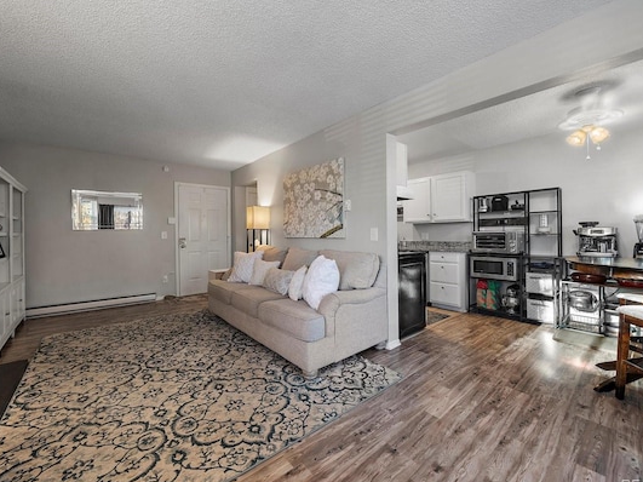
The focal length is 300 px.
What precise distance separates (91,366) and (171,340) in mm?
716

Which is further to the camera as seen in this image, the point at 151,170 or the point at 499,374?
the point at 151,170

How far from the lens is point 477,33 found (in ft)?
6.43

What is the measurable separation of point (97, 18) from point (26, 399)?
2537mm

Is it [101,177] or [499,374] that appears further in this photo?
[101,177]

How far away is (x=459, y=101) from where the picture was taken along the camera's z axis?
2.40 meters

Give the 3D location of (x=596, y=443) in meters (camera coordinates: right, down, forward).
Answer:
(1.46, 1.08, 1.64)

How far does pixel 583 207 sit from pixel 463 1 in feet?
11.6

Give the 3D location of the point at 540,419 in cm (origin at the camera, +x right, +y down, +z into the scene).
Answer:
(133, 108, 186)

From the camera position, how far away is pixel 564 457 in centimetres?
154

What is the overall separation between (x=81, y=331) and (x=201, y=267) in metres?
2.34

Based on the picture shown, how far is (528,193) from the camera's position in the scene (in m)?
4.24

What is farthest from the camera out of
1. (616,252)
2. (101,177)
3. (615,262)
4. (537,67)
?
(101,177)

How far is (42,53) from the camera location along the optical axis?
2050 millimetres

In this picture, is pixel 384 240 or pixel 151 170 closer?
pixel 384 240

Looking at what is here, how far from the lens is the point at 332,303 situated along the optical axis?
2.45 metres

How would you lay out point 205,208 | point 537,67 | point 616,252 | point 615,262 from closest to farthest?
point 537,67 < point 615,262 < point 616,252 < point 205,208

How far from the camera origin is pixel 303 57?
217 cm

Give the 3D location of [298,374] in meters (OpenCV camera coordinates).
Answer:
(-0.19, 1.07, 2.38)

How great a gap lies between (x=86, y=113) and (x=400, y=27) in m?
3.26

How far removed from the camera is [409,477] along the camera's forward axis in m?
1.41

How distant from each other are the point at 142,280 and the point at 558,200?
6.39 meters

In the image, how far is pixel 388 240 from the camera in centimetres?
299
